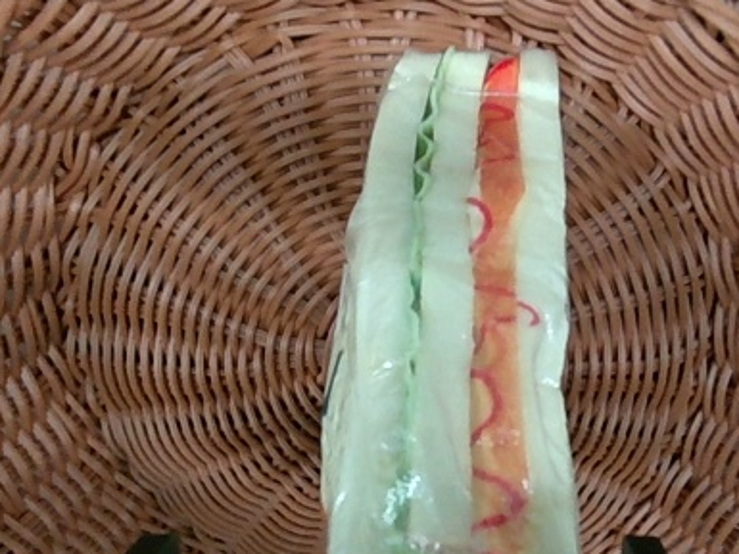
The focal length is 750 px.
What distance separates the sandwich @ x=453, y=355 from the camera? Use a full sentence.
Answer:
The sandwich @ x=453, y=355 appears at a camera distance of 6.2 in.
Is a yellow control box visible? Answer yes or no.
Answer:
No
